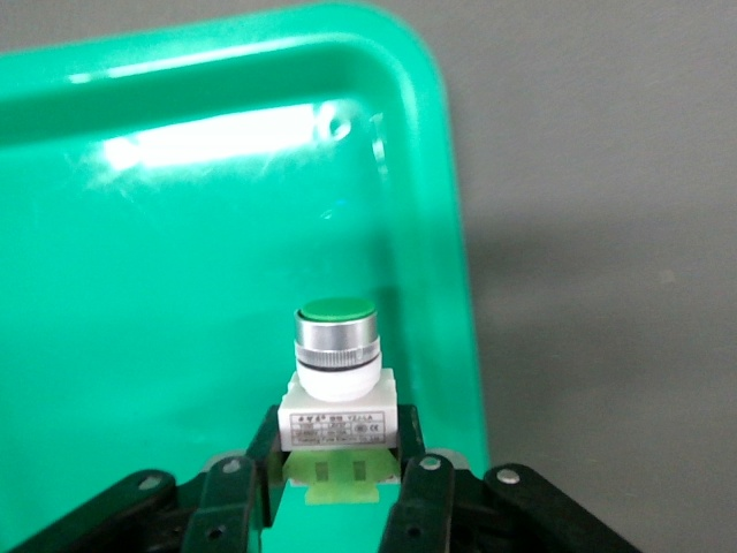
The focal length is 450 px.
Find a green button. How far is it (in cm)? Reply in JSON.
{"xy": [331, 310], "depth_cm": 14.3}
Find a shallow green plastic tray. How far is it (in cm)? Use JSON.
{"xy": [209, 177], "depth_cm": 18.5}
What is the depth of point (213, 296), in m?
0.196
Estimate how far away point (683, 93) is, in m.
0.183
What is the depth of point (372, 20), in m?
0.149
